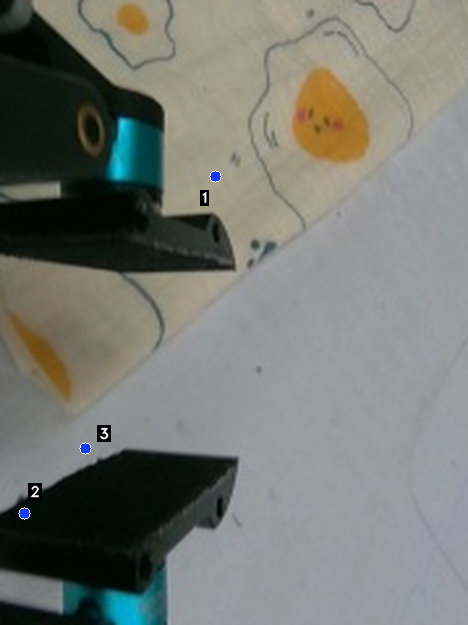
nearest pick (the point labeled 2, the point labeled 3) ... point labeled 2
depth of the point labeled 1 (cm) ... 17.3
